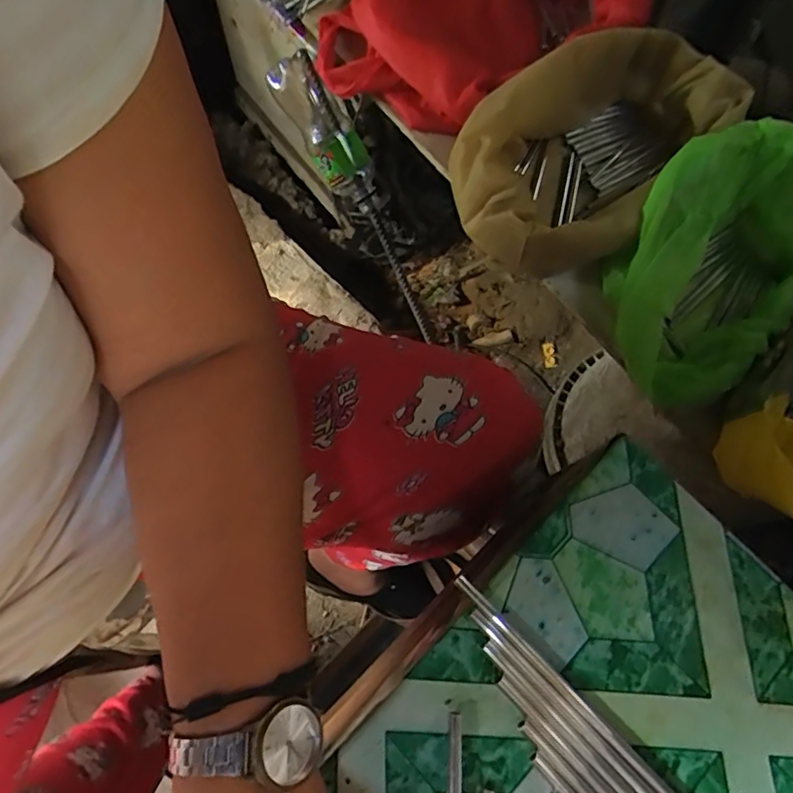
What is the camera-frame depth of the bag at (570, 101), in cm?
48.8
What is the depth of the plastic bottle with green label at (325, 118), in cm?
57.6
